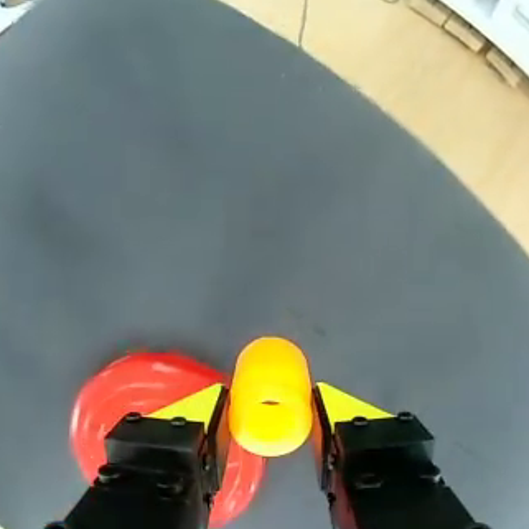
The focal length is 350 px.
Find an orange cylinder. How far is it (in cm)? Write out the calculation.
Location: (271, 394)
Endpoints: (231, 397), (312, 397)
Apparent size = 312 - 231 = 81 px
Real size ≈ 2.6 cm
Distance = focal length × real size / apparent size = 350 × 2.6 / 81 = 11.2 cm
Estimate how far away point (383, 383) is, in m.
0.27
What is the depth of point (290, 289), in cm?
27.4
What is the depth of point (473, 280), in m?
0.28
